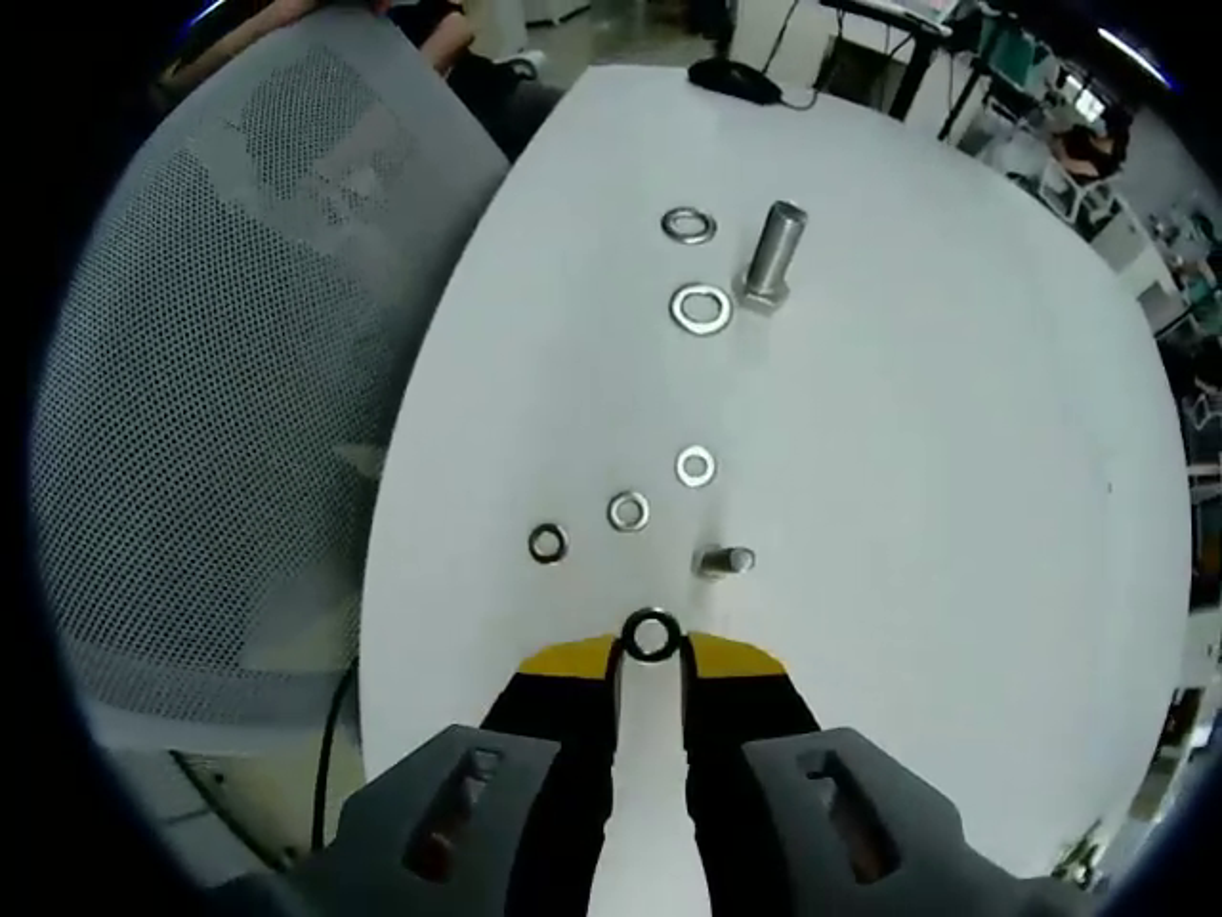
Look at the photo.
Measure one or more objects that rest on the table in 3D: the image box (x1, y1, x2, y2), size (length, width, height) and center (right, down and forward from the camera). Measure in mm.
- silver hex bolt: [735, 201, 808, 315]; [28, 23, 69]; [82, -102, 182] mm

